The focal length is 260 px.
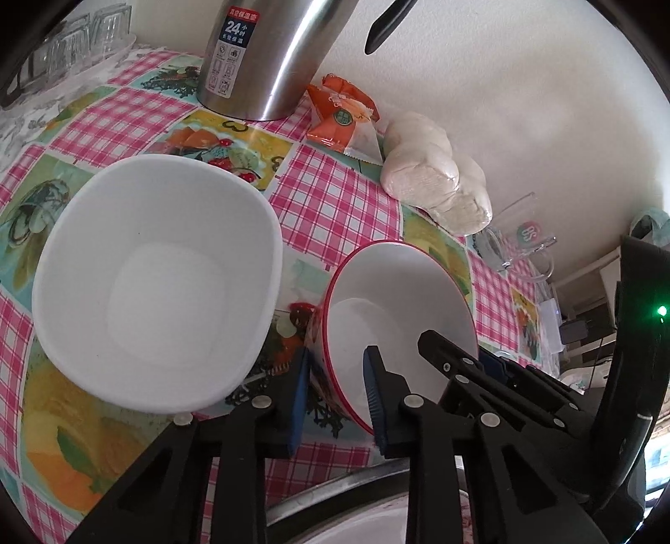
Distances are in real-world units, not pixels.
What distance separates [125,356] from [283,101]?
0.863ft

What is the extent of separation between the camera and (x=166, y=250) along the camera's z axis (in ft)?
0.446

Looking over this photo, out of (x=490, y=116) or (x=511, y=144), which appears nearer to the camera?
(x=490, y=116)

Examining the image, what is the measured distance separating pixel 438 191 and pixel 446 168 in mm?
28

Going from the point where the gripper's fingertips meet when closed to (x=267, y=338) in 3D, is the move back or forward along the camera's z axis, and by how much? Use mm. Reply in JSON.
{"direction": "forward", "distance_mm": 22}

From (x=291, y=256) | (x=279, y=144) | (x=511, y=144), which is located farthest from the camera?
(x=511, y=144)

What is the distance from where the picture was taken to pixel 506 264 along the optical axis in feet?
1.056

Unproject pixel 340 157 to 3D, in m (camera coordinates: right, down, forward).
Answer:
(0.007, -0.139, 0.249)

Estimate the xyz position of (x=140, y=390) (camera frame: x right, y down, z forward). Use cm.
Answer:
(-6.8, 3.6, 6.6)

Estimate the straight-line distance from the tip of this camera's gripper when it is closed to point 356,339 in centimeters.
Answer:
4.0

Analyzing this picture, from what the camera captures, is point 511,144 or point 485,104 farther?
point 511,144

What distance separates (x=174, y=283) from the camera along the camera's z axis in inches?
5.31

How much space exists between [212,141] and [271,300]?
18.1cm

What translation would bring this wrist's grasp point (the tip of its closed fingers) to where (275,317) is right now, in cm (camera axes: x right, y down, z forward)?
(-3.7, -1.6, 2.9)

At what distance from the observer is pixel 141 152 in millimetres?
144

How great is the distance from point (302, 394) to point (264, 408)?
2.1 cm

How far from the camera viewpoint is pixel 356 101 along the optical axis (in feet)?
0.780

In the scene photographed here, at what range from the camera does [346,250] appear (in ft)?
0.679

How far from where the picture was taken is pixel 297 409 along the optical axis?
8.1 centimetres

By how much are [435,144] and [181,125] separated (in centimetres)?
25.2

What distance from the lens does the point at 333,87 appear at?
0.780 feet

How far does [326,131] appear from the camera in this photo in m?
0.217

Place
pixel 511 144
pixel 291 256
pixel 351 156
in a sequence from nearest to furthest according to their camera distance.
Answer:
pixel 291 256 → pixel 351 156 → pixel 511 144

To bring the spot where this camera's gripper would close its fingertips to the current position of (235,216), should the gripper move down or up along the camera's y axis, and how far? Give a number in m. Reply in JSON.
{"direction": "up", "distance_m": 0.069}

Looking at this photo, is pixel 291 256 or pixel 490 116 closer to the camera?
pixel 291 256

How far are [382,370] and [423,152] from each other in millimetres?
210

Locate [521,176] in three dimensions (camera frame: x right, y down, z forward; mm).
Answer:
(348, -206, 349)
